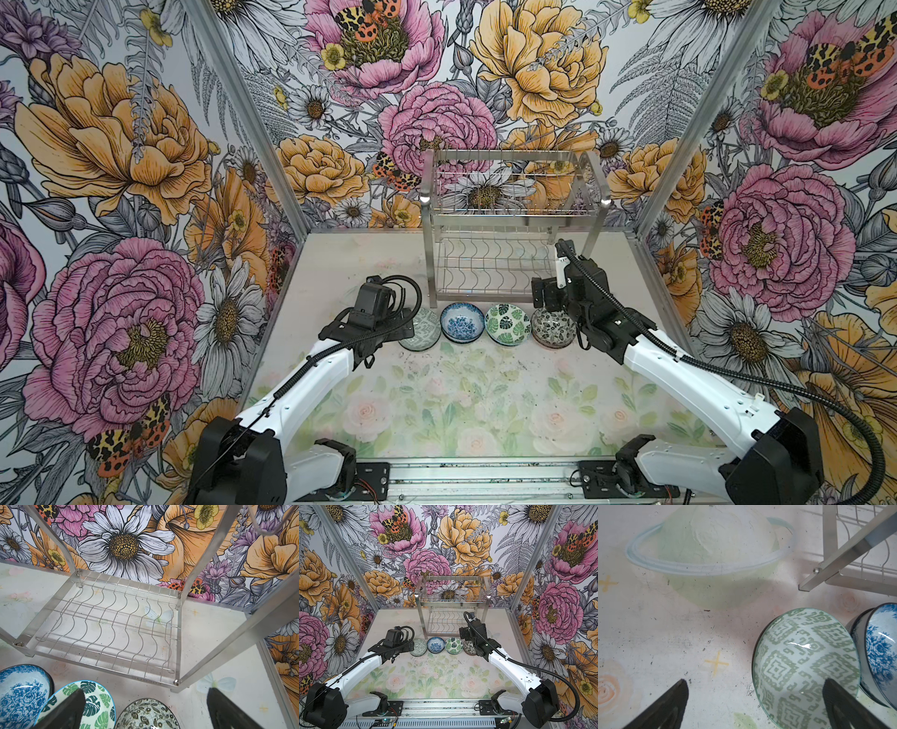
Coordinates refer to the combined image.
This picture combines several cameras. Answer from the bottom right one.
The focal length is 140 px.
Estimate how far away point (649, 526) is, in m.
0.223
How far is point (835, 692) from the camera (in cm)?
8.5
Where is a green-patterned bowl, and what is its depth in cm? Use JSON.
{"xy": [804, 668], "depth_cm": 19.4}
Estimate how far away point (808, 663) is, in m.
0.195
